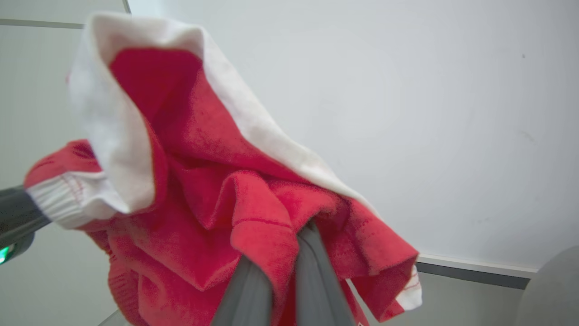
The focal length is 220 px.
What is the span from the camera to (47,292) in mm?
520

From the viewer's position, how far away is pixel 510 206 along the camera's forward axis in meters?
0.504

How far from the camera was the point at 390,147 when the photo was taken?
0.590 m

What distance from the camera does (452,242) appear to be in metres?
0.608

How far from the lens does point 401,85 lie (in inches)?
20.42

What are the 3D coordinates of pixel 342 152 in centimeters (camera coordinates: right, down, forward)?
(16.1, -8.5, 66.2)

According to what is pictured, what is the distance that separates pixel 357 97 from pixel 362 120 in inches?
2.44

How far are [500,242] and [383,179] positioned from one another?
13.10 inches

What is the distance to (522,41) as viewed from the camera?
0.386 metres

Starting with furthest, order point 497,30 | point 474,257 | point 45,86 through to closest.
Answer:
point 474,257
point 45,86
point 497,30

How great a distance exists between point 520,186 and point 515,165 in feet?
0.176

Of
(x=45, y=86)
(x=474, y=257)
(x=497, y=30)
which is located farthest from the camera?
(x=474, y=257)

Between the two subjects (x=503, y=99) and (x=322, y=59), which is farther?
(x=322, y=59)

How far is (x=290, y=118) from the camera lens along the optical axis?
0.701 meters

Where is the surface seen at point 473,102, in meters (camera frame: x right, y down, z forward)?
(0.403, -0.172, 0.463)

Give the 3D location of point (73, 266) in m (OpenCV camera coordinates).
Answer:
(-0.580, 0.229, 0.569)

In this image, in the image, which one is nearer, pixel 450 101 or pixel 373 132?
pixel 450 101

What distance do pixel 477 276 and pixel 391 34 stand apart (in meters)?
0.689

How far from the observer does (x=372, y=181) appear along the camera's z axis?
65.2 cm

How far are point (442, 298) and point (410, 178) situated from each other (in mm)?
343

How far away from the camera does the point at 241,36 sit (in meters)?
0.669

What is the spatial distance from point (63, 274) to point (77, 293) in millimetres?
68

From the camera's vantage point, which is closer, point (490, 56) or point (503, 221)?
point (490, 56)
